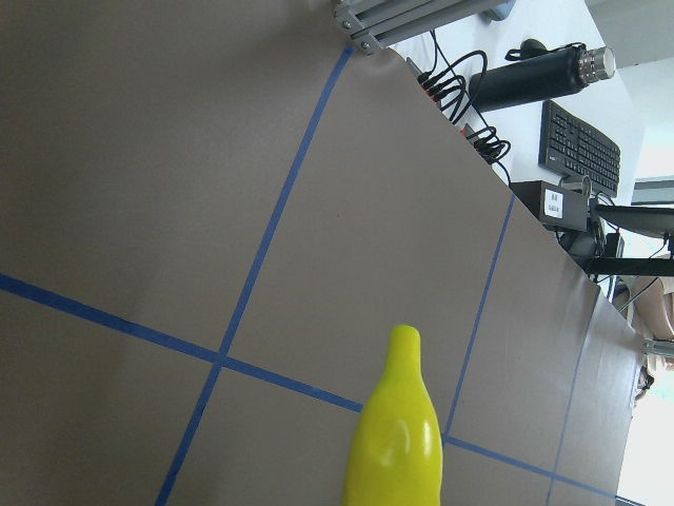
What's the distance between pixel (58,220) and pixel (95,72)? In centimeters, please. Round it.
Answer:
12
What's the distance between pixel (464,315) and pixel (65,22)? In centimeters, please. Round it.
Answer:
59
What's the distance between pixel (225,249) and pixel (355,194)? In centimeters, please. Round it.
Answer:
17
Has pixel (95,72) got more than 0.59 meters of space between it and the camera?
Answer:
no
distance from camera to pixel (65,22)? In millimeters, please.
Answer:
353
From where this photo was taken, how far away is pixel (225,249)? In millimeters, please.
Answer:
448
